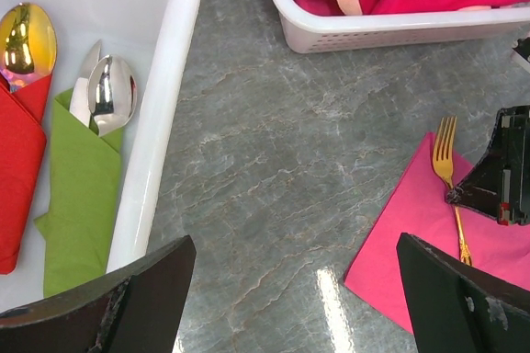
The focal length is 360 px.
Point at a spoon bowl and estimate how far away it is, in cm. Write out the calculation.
Location: (111, 83)
Opposite edges: (112, 55), (112, 130)
Size in pixels = 130 − 55 = 75 px
Physical size ≈ 6.4 cm
Distance from the camera = focal length × physical size ÷ size in pixels = 360 × 6.4 ÷ 75 = 30.7 cm
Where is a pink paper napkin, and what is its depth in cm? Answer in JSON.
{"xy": [515, 253], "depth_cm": 40.6}
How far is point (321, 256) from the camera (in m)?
0.36
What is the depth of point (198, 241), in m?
0.33
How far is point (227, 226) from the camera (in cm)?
34.1
